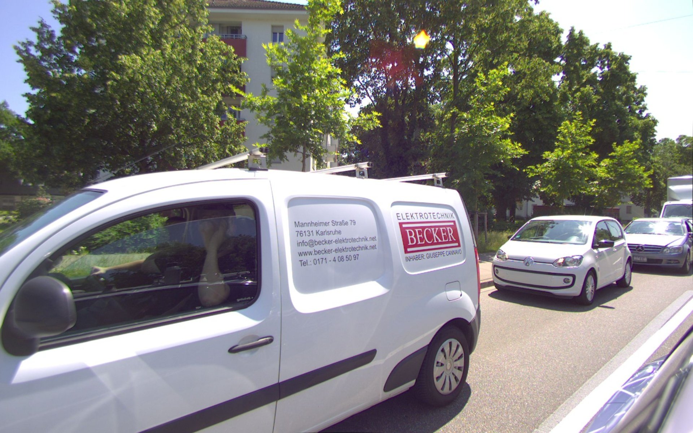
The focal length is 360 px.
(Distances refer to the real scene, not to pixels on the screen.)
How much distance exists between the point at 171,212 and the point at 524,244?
6591 millimetres

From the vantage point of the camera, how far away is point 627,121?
32634mm

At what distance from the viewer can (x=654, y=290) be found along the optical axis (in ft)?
23.2

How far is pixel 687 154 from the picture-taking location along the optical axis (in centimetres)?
4687

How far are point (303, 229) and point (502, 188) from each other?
26402 millimetres

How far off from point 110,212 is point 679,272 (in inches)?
487

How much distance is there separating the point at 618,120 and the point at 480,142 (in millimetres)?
26261

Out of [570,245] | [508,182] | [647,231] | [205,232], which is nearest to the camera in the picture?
[205,232]

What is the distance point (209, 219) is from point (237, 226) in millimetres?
158

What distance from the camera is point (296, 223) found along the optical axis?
209 cm

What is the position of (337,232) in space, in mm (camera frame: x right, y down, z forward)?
(-30, 119, 2251)

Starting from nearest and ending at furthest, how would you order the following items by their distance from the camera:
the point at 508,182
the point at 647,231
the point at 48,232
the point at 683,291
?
the point at 48,232
the point at 683,291
the point at 647,231
the point at 508,182

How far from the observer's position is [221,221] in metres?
2.03

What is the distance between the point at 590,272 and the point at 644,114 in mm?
39693

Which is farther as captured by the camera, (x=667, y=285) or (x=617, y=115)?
(x=617, y=115)

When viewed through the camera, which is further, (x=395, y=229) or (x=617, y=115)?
(x=617, y=115)

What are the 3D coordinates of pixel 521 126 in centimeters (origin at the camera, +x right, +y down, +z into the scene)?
(1202, -553, 2400)

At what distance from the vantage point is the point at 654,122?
102 ft

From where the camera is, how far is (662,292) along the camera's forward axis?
6922 mm

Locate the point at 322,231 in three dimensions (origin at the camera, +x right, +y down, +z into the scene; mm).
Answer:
(-120, 113, 2184)

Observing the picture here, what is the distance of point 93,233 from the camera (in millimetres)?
1470

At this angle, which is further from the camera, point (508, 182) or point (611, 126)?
point (611, 126)

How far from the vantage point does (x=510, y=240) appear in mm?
7127
